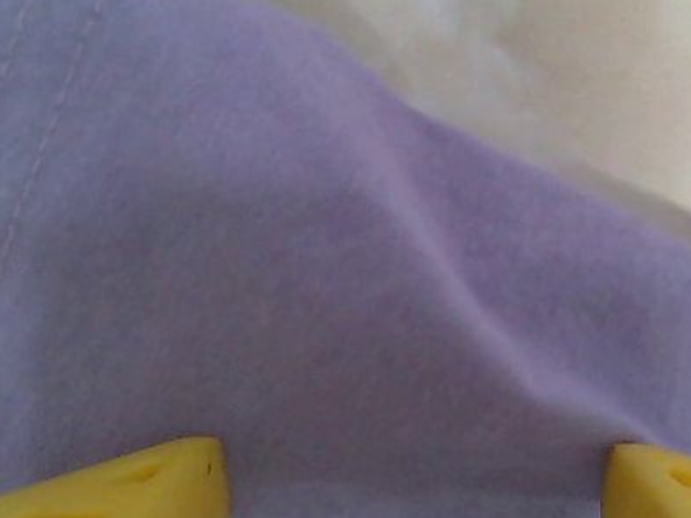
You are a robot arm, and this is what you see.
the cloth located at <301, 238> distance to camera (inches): 4
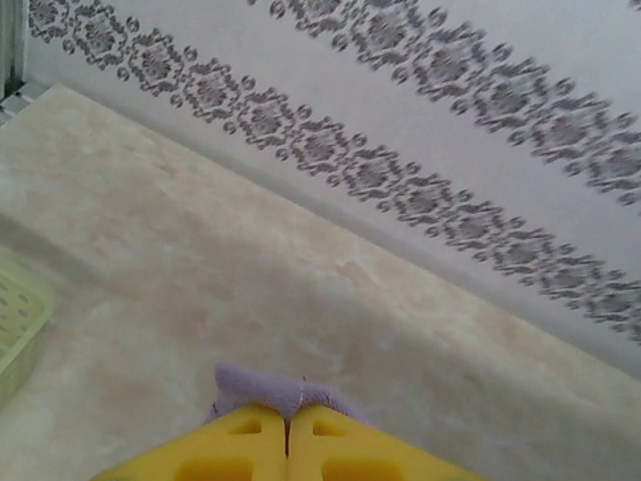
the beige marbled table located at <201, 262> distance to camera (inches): 18
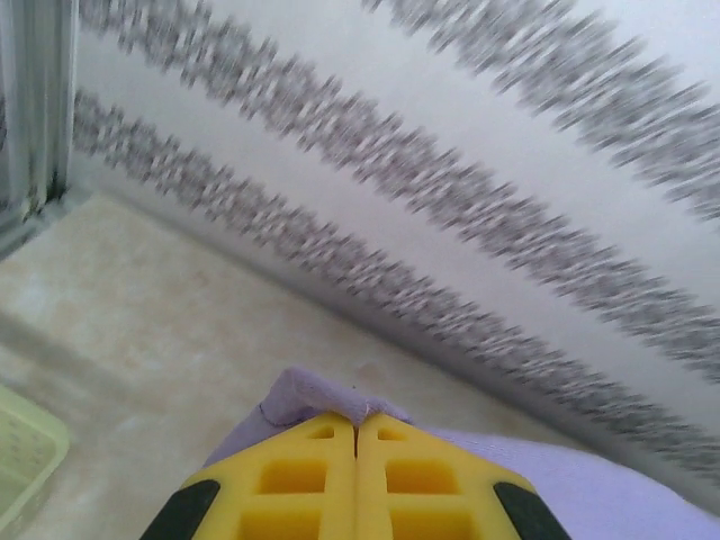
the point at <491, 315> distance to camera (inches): 19
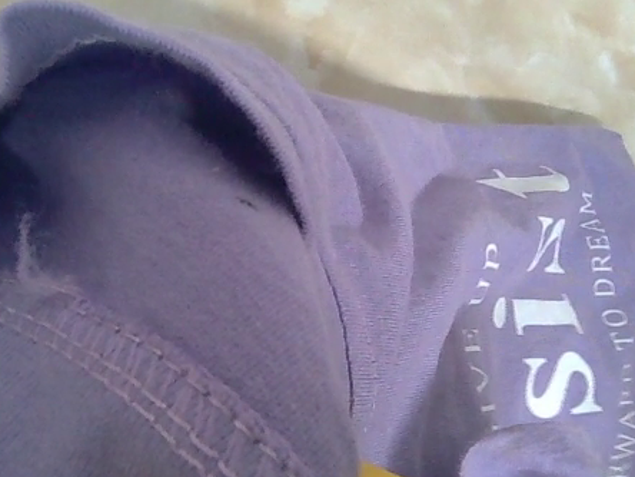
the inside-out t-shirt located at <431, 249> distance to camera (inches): 8
